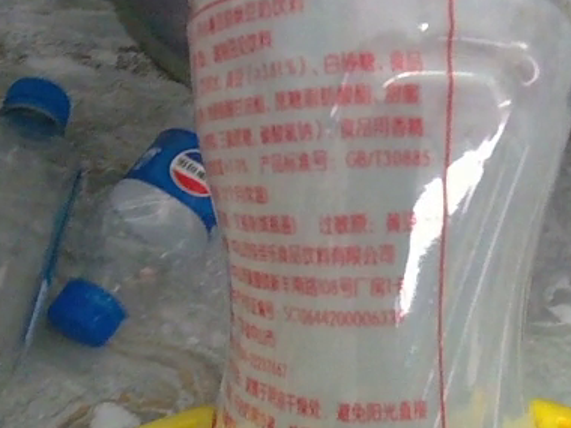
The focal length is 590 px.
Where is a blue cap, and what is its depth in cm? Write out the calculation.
Position in the image: (87, 313)
Endpoints: (59, 293), (114, 333)
Apparent span = sqrt((114 - 59)^2 + (333 - 293)^2) = 68 px
True span: about 3.0 cm
Depth = focal length * true span / apparent span = 590 * 3.0 / 68 = 26.0 cm
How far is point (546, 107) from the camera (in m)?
0.062
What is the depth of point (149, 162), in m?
0.299
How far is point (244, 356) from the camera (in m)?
0.062
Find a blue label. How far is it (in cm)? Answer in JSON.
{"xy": [170, 165], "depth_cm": 29.8}
